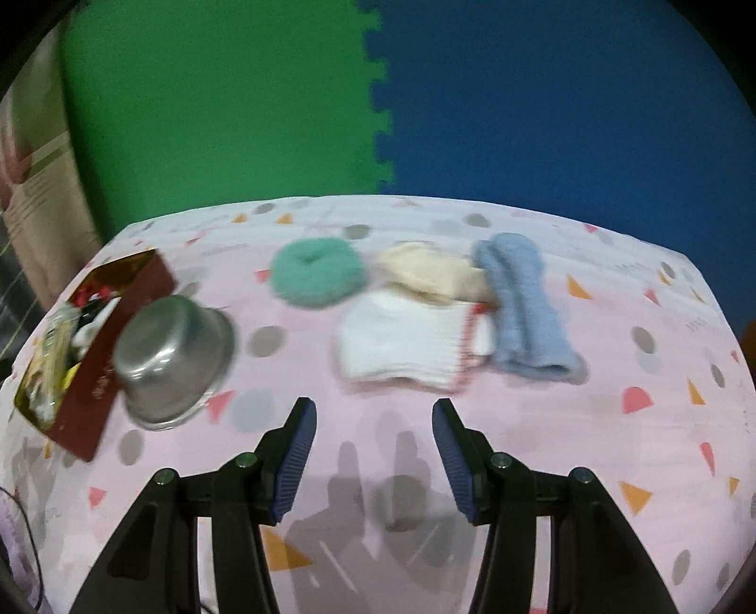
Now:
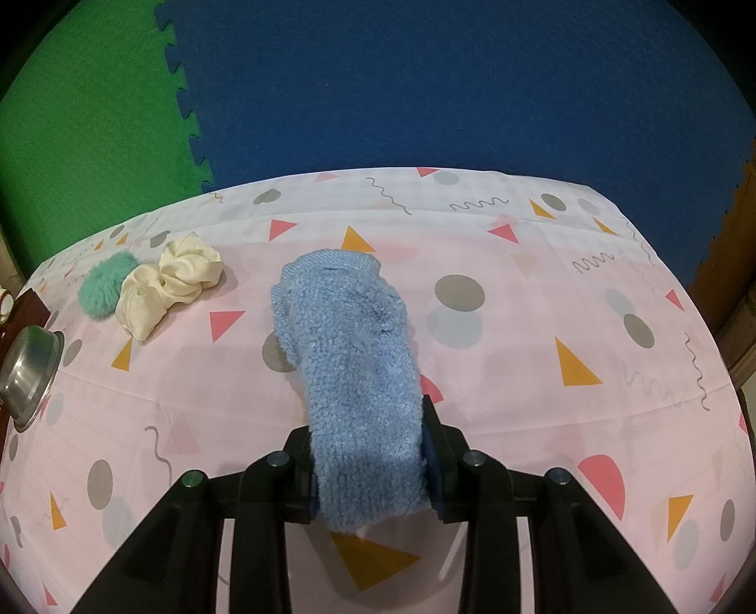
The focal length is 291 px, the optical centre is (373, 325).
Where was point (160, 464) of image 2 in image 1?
hidden
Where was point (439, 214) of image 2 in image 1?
[614, 273]
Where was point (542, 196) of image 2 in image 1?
[661, 264]
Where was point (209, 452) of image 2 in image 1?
[543, 449]
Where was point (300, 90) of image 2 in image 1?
[504, 127]
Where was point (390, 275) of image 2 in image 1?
[608, 321]
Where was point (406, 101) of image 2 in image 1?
[584, 164]
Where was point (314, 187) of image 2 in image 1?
[514, 222]
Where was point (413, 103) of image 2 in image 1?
[588, 168]
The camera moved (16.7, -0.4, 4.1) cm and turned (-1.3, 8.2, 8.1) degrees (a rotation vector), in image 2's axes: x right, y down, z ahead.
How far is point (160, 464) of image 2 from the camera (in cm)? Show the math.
In image 1: hidden, so can't triangulate
Depth by eye ≈ 10.6 cm
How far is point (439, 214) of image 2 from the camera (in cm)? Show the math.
In image 1: (614, 273)
Lens distortion: too large to triangulate
Depth by eye ≈ 23.2 cm
